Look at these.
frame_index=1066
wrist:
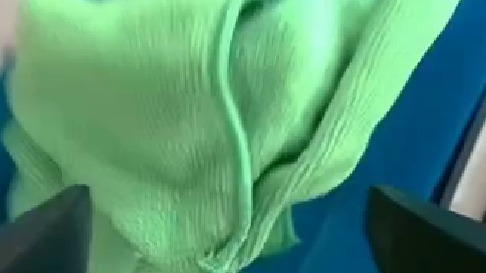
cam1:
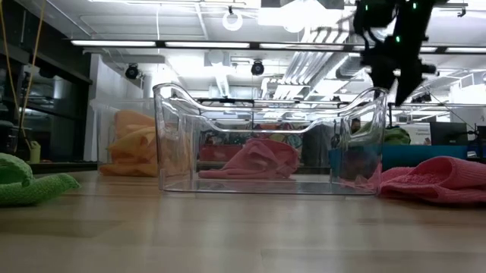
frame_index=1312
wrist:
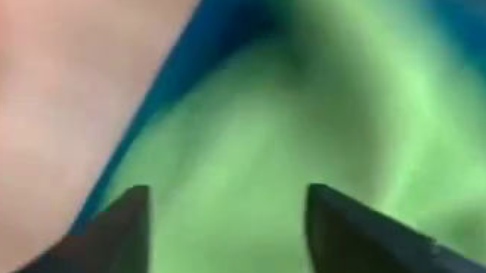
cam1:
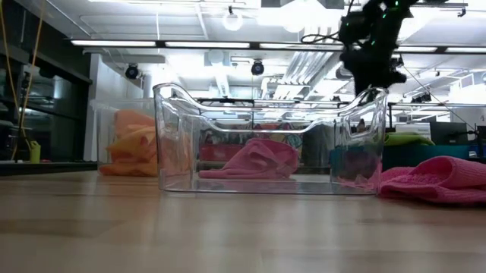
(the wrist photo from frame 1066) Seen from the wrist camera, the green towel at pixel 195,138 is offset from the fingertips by 0.8 cm left.
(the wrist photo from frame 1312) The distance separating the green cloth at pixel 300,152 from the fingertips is 17.4 cm.
